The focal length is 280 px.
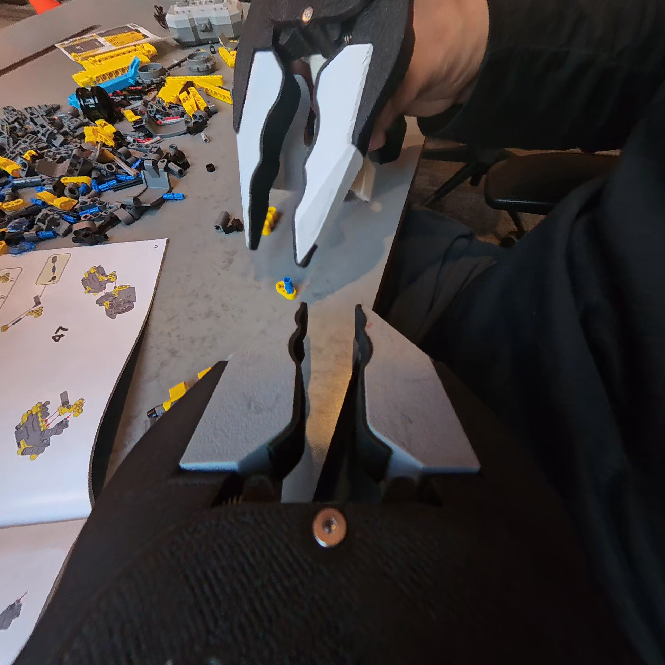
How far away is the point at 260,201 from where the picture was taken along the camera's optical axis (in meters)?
0.168

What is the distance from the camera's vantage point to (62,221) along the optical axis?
0.223 meters

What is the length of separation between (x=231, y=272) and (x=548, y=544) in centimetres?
20.2

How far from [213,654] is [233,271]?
19.2 centimetres

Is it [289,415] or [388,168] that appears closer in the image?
[289,415]

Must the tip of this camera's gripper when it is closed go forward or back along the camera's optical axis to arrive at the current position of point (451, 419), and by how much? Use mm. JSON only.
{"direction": "back", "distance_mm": 78}

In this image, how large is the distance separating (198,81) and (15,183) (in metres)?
0.227

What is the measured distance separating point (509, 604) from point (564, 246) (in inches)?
6.64

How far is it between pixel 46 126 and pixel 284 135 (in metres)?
0.316

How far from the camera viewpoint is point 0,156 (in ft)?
0.885

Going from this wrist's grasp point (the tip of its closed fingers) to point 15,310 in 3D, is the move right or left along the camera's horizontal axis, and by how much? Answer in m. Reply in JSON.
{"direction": "left", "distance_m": 0.211}

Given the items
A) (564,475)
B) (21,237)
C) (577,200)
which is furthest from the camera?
(21,237)

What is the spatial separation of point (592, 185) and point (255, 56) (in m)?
0.206

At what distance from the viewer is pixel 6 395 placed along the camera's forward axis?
0.148m

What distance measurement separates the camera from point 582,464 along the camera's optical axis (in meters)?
0.102

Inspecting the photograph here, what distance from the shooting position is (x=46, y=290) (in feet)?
0.637

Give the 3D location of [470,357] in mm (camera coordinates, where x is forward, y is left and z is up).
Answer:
(170, -84, -16)

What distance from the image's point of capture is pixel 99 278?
7.81 inches

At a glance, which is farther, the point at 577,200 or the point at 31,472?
the point at 577,200

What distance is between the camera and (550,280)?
0.143 m

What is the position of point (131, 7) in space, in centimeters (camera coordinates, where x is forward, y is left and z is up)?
(52.5, 37.7, 61.2)

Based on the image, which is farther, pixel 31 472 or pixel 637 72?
pixel 637 72

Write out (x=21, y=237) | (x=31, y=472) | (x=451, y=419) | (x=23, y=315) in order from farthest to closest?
(x=21, y=237) > (x=23, y=315) > (x=31, y=472) > (x=451, y=419)

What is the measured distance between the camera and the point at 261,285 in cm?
19.2

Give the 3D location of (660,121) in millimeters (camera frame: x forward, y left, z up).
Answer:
(128, -151, 97)

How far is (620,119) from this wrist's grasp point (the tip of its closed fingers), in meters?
0.282

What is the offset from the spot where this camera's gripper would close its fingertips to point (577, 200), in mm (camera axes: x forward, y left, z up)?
(9, -142, 61)
